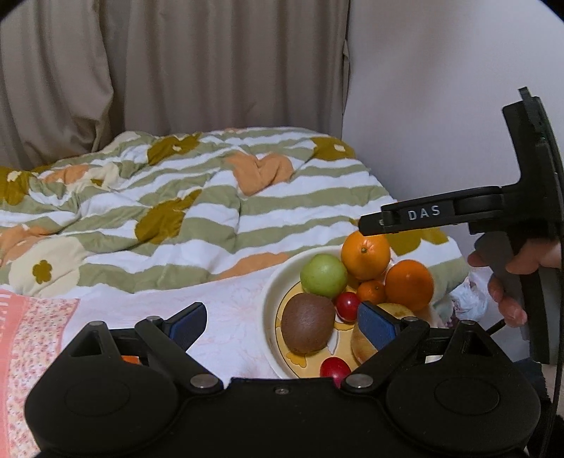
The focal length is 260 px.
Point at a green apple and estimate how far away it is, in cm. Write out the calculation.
Location: (324, 276)
Edges: (302, 269), (347, 281)
Size in pixels = sqrt((347 - 302)^2 + (281 - 269)^2) = 47 px
True size ≈ 5.1 cm
Depth = focal length * true size / size in pixels = 260 * 5.1 / 47 = 28.2 cm
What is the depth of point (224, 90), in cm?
107.9
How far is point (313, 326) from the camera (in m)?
0.24
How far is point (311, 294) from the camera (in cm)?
26.5
